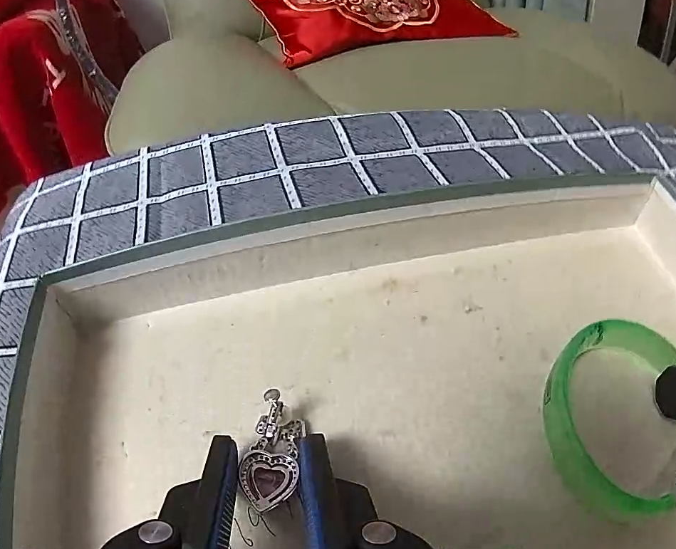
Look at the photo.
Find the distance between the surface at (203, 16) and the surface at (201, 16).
~0.003m
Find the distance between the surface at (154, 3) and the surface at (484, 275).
~1.356m
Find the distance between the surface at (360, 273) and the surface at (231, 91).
~0.379m
